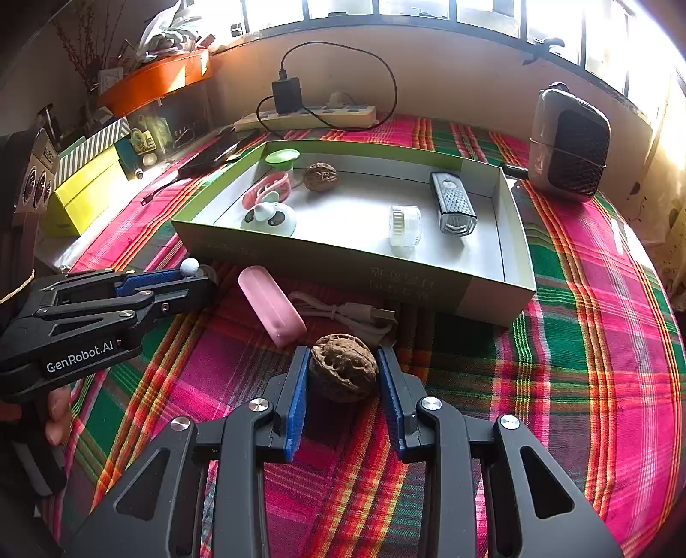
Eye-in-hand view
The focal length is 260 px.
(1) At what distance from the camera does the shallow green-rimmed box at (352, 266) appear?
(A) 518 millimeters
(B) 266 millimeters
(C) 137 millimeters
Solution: C
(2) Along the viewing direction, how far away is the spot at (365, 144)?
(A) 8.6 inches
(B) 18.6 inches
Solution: A
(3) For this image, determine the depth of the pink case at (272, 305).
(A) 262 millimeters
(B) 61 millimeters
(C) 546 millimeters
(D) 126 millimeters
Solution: D
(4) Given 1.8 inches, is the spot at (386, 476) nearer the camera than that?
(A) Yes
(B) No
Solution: B
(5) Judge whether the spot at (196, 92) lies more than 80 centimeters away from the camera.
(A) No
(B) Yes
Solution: A
